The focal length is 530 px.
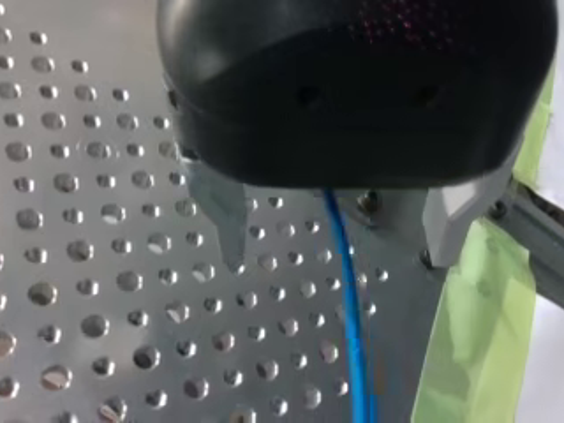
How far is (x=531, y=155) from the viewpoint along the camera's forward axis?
34.7cm

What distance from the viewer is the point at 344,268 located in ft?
0.754

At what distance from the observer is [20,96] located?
211 mm

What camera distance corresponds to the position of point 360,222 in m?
0.254

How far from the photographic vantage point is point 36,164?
200 millimetres

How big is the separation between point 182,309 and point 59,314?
4.1 centimetres

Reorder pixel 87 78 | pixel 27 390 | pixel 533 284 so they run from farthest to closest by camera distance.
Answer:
pixel 533 284 > pixel 87 78 > pixel 27 390

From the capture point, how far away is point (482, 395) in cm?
23.4

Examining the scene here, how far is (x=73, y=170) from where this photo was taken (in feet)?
0.673

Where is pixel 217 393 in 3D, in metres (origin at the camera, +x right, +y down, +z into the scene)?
(-0.023, 0.064, 0.187)

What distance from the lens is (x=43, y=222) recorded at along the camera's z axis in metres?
0.191

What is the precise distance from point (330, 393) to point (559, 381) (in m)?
0.127

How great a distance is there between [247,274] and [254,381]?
4.3 cm

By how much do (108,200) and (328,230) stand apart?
0.096 m

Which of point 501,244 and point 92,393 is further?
point 501,244

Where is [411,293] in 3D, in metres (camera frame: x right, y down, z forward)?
(0.060, 0.038, 0.247)

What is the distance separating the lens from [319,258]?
0.237 m

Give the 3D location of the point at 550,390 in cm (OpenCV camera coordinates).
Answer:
(12.8, 8.5, 25.1)

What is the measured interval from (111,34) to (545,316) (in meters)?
0.248

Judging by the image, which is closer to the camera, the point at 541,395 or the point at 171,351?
the point at 171,351

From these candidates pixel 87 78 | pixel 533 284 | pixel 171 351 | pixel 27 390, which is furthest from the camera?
pixel 533 284

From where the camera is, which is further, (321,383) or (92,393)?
(321,383)

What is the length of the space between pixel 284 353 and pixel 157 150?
98 millimetres
